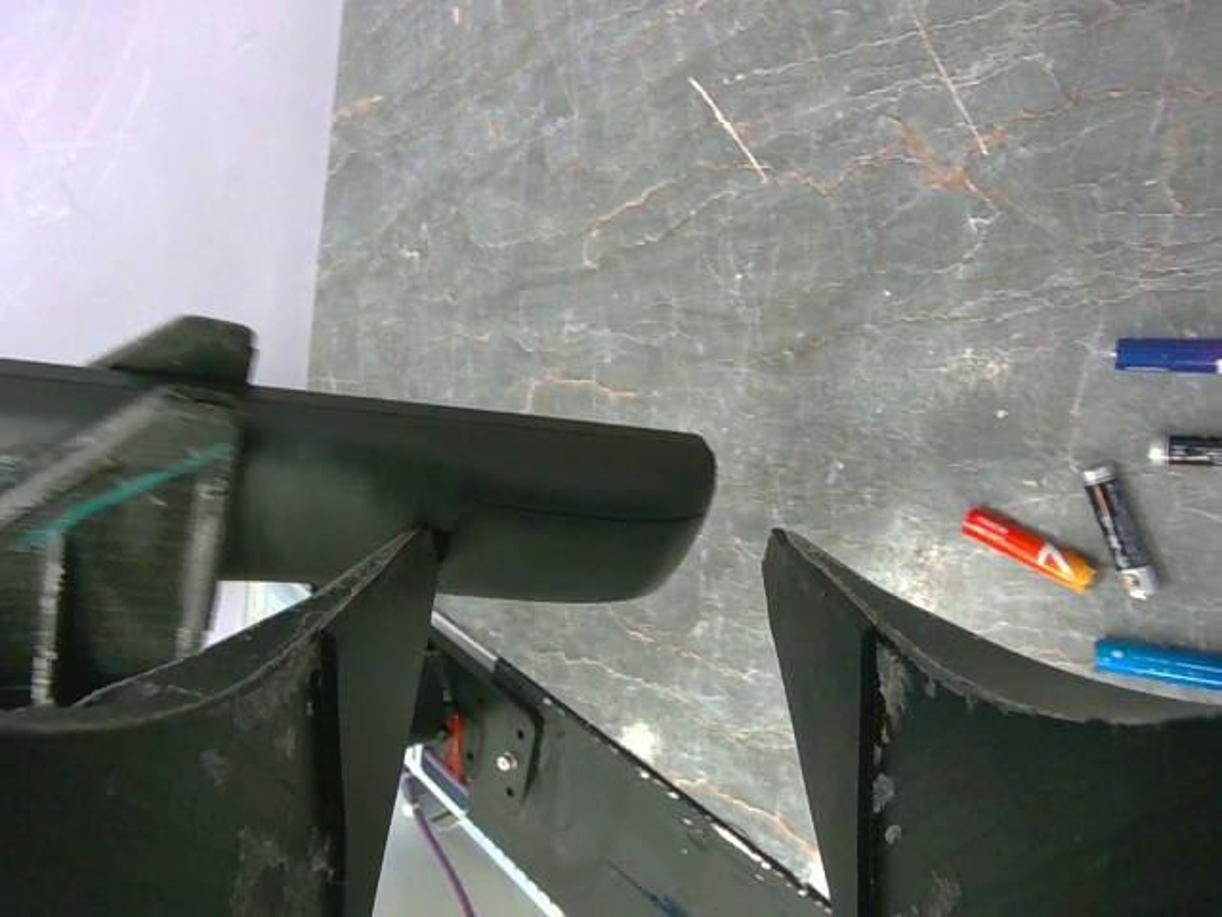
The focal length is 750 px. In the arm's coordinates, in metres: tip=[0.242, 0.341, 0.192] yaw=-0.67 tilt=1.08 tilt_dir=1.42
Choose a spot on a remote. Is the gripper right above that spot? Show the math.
Remote: pixel (478, 478)
Going straight down, the gripper lands at: (650, 542)
Error right in the picture ≈ -0.015 m
Error up in the picture ≈ 0.015 m
Picture right, in the arm's axes = (cos(yaw), sin(yaw)) = (cos(-0.67), sin(-0.67)) = (0.784, -0.621)
Picture up, in the arm's axes = (-sin(yaw), cos(yaw)) = (0.621, 0.784)
Move = error right · picture right + error up · picture up = -0.015 · (0.784, -0.621) + 0.015 · (0.621, 0.784) = (-0.002, 0.021) m
Target = tip + move = (0.242, 0.341) + (-0.002, 0.021) = (0.240, 0.362) m
Length of the move = √((-0.002)² + 0.021²) = 0.021 m
Lined up (within 0.02 m)? 0.021 ≥ 0.02, so no
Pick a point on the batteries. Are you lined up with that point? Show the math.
Batteries: pixel (1028, 549)
Going straight down, the gripper lands at: (650, 542)
Error right in the picture ≈ 0.038 m
Error up in the picture ≈ -0.016 m
Picture right, in the arm's axes = (cos(yaw), sin(yaw)) = (cos(-0.67), sin(-0.67)) = (0.784, -0.621)
Picture up, in the arm's axes = (-sin(yaw), cos(yaw)) = (0.621, 0.784)
Move = error right · picture right + error up · picture up = 0.038 · (0.784, -0.621) + (-0.016) · (0.621, 0.784) = (0.020, -0.036) m
Target = tip + move = (0.242, 0.341) + (0.020, -0.036) = (0.262, 0.305) m
Length of the move = √(0.020² + (-0.036)²) = 0.041 m
Lined up (within 0.02 m)? 0.041 ≥ 0.02, so no
